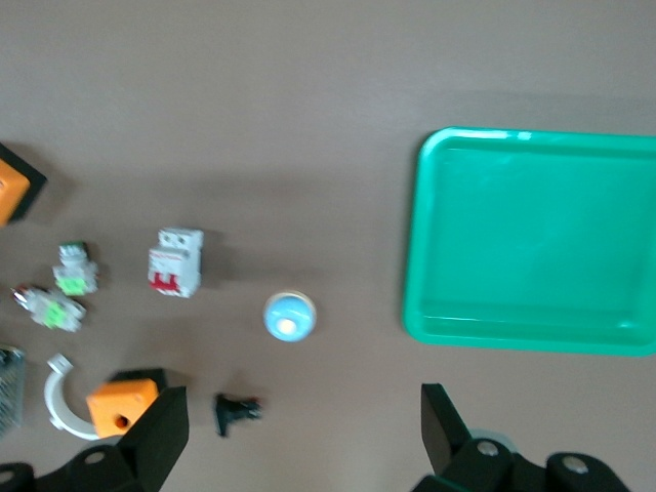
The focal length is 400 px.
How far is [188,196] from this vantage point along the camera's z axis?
0.491m

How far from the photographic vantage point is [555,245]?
49.0 cm

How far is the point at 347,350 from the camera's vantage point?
0.536 m

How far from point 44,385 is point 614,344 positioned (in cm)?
77.4

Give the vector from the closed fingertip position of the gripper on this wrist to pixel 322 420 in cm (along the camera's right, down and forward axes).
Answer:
(-0.1, 18.8, 40.1)

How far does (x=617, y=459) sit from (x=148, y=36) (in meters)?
0.832

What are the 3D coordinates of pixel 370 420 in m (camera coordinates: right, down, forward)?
(0.057, 0.246, 0.562)

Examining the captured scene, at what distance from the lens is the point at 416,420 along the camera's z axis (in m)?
0.560

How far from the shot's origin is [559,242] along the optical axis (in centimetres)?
48.9

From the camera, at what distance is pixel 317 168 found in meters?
0.478

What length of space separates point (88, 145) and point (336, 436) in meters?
0.509

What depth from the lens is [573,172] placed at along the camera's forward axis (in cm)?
46.8

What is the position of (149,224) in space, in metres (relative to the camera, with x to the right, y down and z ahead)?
(-0.230, -0.029, 0.502)

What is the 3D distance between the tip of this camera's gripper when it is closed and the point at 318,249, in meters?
0.344

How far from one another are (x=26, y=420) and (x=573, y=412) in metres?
0.790

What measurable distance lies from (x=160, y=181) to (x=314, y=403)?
1.185 feet

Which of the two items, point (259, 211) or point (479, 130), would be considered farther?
point (259, 211)

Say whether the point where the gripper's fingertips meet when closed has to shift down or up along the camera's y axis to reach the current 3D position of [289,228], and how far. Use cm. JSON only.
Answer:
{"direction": "up", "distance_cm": 8.4}

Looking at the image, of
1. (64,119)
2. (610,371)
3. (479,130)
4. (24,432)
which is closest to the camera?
(479,130)

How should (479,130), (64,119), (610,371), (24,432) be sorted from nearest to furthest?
(479,130) → (64,119) → (610,371) → (24,432)

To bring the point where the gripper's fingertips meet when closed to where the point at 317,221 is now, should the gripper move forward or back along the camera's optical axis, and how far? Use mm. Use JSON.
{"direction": "forward", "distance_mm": 330}

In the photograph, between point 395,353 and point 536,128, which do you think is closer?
point 536,128

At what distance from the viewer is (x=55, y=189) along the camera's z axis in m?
0.494

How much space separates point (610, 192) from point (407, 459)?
17.73 inches

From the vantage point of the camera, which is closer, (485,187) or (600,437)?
(485,187)

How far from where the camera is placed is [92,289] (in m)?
0.509

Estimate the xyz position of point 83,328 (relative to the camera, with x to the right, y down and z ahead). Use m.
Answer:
(-0.340, 0.111, 0.541)
